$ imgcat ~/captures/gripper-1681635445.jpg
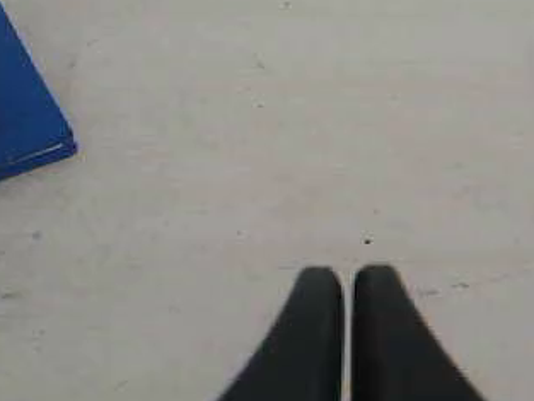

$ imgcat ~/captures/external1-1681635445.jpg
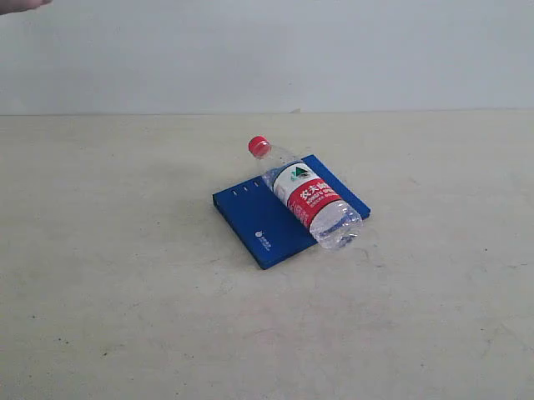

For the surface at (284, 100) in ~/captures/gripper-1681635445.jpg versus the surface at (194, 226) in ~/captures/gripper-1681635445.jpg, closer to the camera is the surface at (194, 226) in ~/captures/gripper-1681635445.jpg.
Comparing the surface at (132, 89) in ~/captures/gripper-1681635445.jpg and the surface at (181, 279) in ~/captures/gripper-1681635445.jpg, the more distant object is the surface at (132, 89) in ~/captures/gripper-1681635445.jpg.
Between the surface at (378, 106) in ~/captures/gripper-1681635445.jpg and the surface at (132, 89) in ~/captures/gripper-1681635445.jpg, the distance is 0.140 m.
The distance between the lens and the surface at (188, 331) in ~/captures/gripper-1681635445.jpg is 0.351 m.
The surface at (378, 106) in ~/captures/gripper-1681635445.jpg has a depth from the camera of 0.453 m.
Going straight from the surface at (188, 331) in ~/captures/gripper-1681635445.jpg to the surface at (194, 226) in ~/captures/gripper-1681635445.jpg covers 0.061 m.
